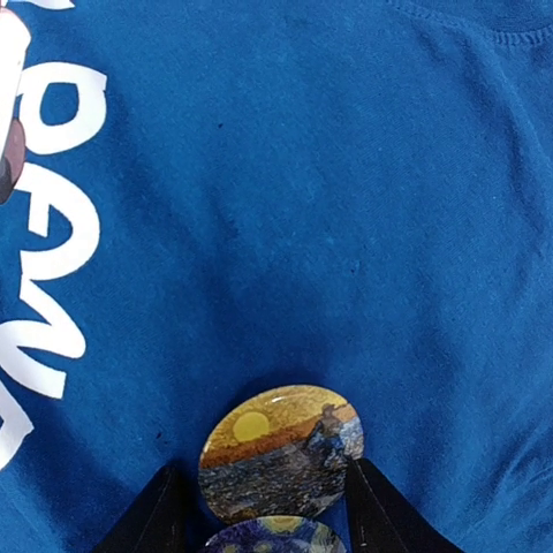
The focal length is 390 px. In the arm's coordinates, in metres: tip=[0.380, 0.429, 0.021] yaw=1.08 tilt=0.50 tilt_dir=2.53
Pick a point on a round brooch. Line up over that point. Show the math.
Round brooch: at (282, 452)
Going straight down, the gripper lands at: (260, 478)
Offset right in the image: about 0.005 m
Offset up in the image: about 0.010 m
Image right, in the arm's axes = (cos(yaw), sin(yaw)) = (cos(1.08), sin(1.08)) = (0.471, 0.882)
Image up, in the arm's axes = (-sin(yaw), cos(yaw)) = (-0.882, 0.471)
Move = offset right * image right + offset up * image up = 0.005 * (0.471, 0.882) + 0.010 * (-0.882, 0.471) = (-0.006, 0.009) m
Goal = tip + move = (0.380, 0.429) + (-0.006, 0.009) = (0.374, 0.438) m
Length of the move = sqrt((-0.006)^2 + 0.009^2) = 0.011 m
Lined up before the move (within 0.02 m)? 0.011 < 0.02, so yes
